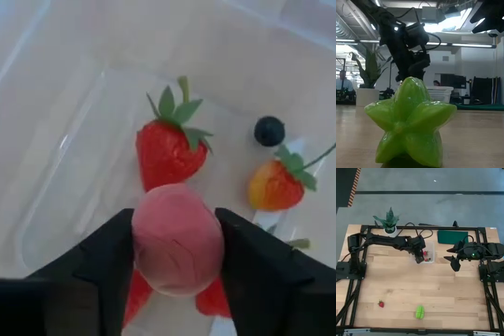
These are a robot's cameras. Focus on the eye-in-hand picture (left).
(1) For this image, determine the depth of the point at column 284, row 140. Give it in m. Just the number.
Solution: 0.180
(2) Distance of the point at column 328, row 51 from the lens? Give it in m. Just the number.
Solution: 0.199
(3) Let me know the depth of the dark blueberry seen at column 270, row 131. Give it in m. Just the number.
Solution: 0.162
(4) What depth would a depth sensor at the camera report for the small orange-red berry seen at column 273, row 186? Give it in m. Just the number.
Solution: 0.150
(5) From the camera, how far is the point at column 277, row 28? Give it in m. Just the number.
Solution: 0.197
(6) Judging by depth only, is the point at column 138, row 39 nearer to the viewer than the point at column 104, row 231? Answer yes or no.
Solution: no
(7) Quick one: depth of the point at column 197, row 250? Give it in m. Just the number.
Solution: 0.089
